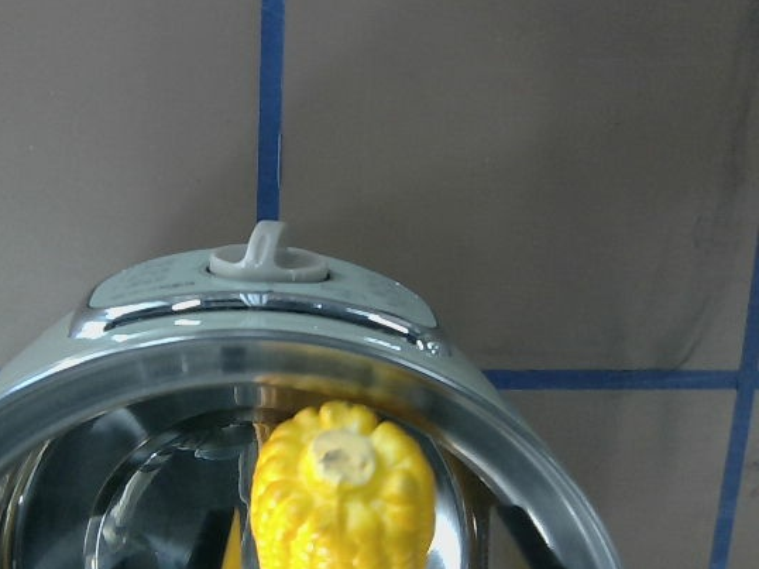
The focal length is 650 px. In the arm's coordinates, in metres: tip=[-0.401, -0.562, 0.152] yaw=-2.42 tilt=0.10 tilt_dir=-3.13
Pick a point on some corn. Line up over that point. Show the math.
Corn: pixel (343, 490)
Going straight down, the gripper lands at: (361, 537)
Error right in the picture ≈ -0.003 m
Error up in the picture ≈ 0.010 m
Picture right, in the arm's axes = (cos(yaw), sin(yaw)) = (cos(-2.42), sin(-2.42)) = (-0.751, -0.661)
Picture up, in the arm's axes = (-sin(yaw), cos(yaw)) = (0.661, -0.751)
Move = error right × picture right + error up × picture up = -0.003 × (-0.751, -0.661) + 0.010 × (0.661, -0.751) = (0.009, -0.006) m
Goal = tip + move = (-0.401, -0.562) + (0.009, -0.006) = (-0.392, -0.568) m
Distance to move = √(0.009² + (-0.006)²) = 0.011 m
Lined up before the move (within 0.02 m)? 0.011 < 0.02, so yes
